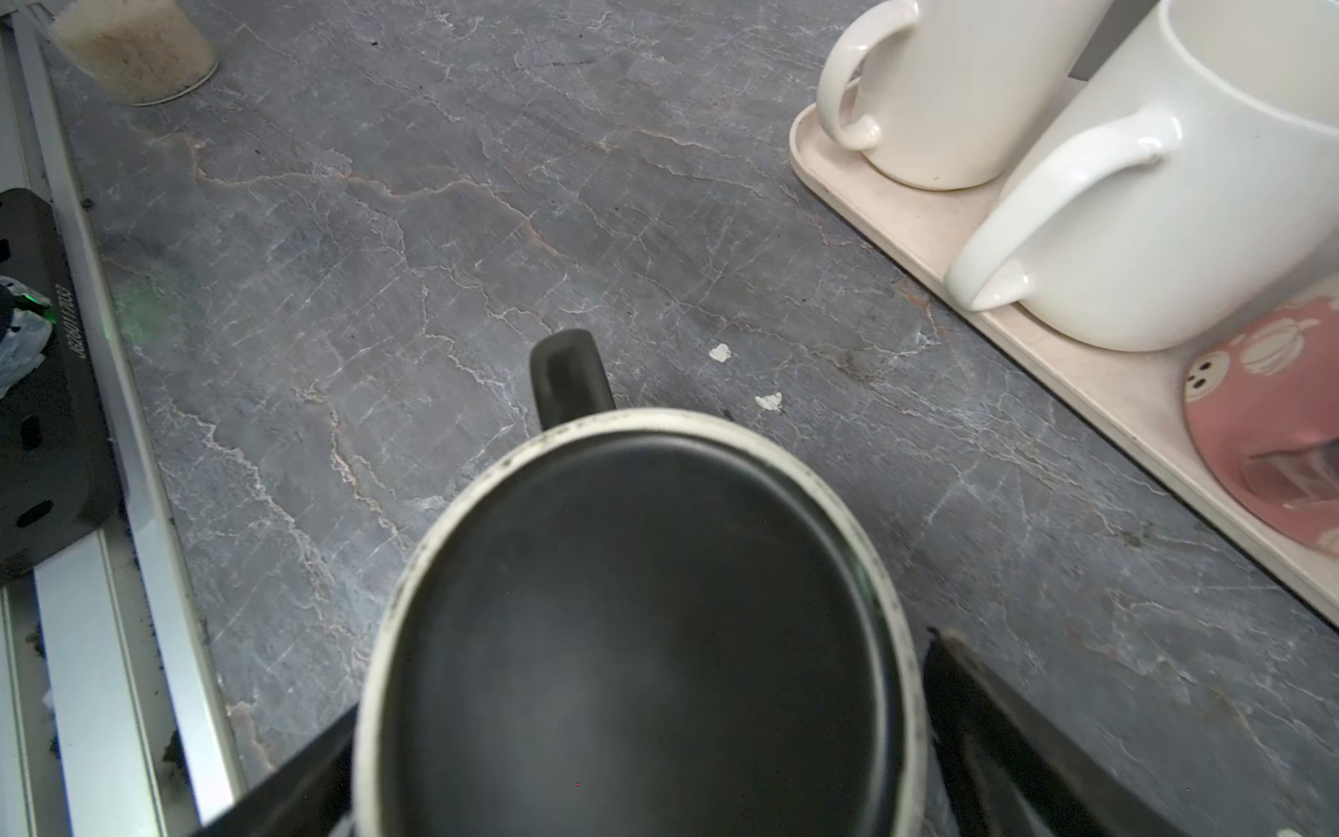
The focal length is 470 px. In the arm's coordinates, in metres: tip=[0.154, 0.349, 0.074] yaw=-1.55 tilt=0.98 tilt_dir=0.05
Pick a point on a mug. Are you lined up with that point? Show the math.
Mug: pixel (969, 65)
Where the gripper would land if lowered straight down: (691, 677)
Offset right in the image ≈ 0.111 m
Offset up in the image ≈ 0.195 m
Image right, in the arm's axes = (cos(yaw), sin(yaw)) = (cos(-1.55), sin(-1.55)) = (0.021, -1.000)
Image up, in the arm's axes = (-sin(yaw), cos(yaw)) = (1.000, 0.021)
Move = offset right * image right + offset up * image up = 0.111 * (0.021, -1.000) + 0.195 * (1.000, 0.021) = (0.197, -0.107) m
New position = tip + move = (0.154, 0.349) + (0.197, -0.107) = (0.351, 0.242) m
Distance to move = sqrt(0.197^2 + (-0.107)^2) = 0.224 m
Lined up (within 0.02 m)? 0.224 >= 0.02, so no
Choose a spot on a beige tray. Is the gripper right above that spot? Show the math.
Beige tray: pixel (1123, 390)
Where the gripper would land if lowered straight down: (691, 677)
Offset right in the image ≈ 0.173 m
Offset up in the image ≈ 0.093 m
Image right, in the arm's axes = (cos(yaw), sin(yaw)) = (cos(-1.55), sin(-1.55)) = (0.021, -1.000)
Image up, in the arm's axes = (-sin(yaw), cos(yaw)) = (1.000, 0.021)
Move = offset right * image right + offset up * image up = 0.173 * (0.021, -1.000) + 0.093 * (1.000, 0.021) = (0.097, -0.171) m
New position = tip + move = (0.154, 0.349) + (0.097, -0.171) = (0.251, 0.178) m
Distance to move = sqrt(0.097^2 + (-0.171)^2) = 0.197 m
Lined up (within 0.02 m)? 0.197 >= 0.02, so no
